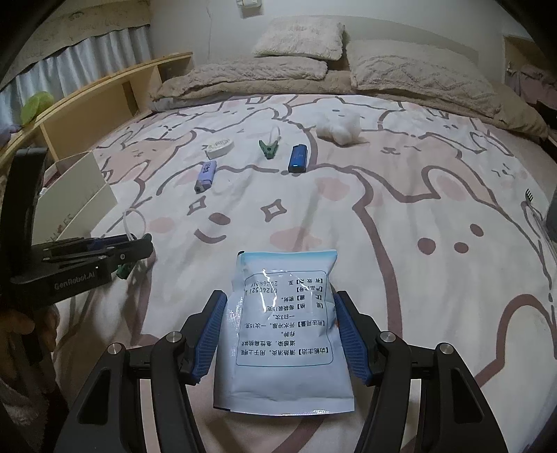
<question>camera to pixel (218, 301) distance pls
I need it in mm.</question>
<answer>103</answer>
<question>Compare the depth of pixel (203, 158) and pixel (229, 367); which is closer to the camera?</question>
<answer>pixel (229, 367)</answer>
<question>From where this photo was taken, how far away is pixel (447, 312) in mm?</question>
<answer>120</answer>
<question>If I drew a straight line from pixel (217, 88) to pixel (447, 312), how long would it be in mm?</question>
<answer>965</answer>
<question>How far off is pixel (201, 399) from whoever took this picture in mm?</question>
<answer>103</answer>
